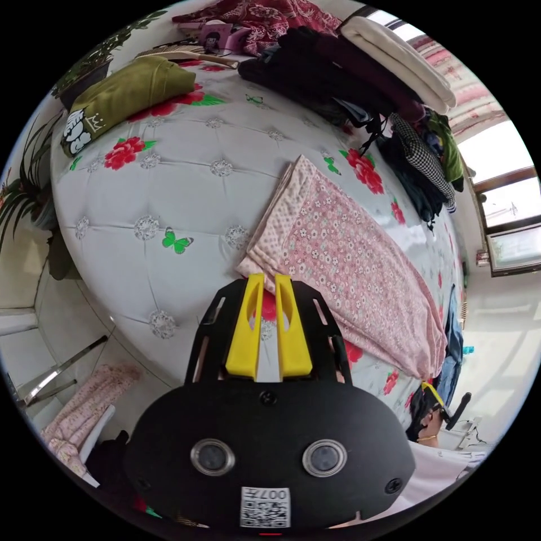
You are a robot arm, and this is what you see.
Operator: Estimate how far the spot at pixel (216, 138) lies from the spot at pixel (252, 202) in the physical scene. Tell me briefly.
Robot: Around 144 millimeters.
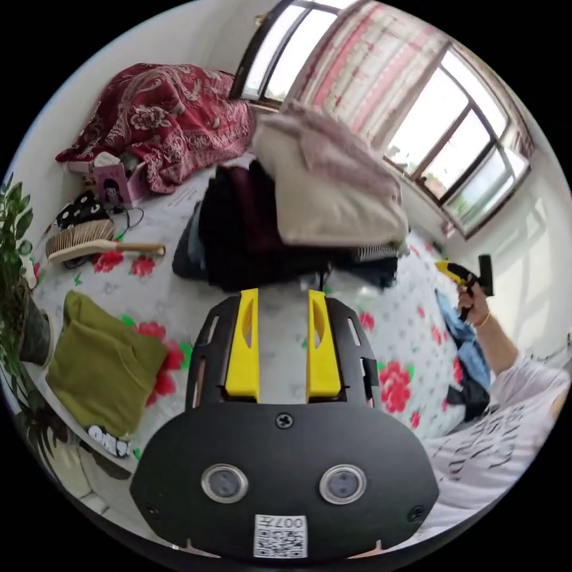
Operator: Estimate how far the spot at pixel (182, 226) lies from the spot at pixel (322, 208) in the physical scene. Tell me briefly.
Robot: Around 531 millimeters.
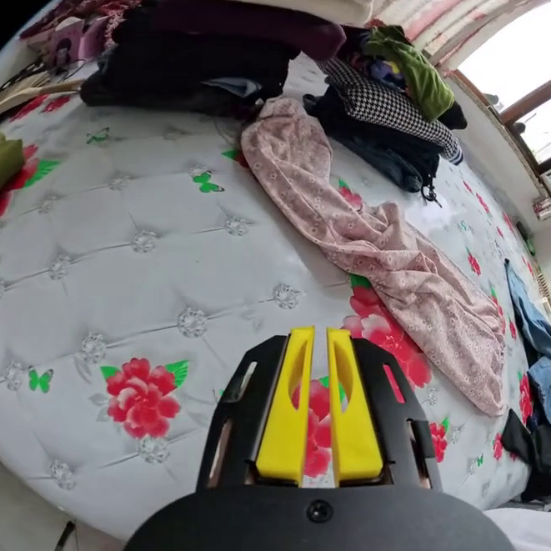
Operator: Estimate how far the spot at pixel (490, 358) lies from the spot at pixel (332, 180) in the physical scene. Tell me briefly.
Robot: Around 542 millimeters.
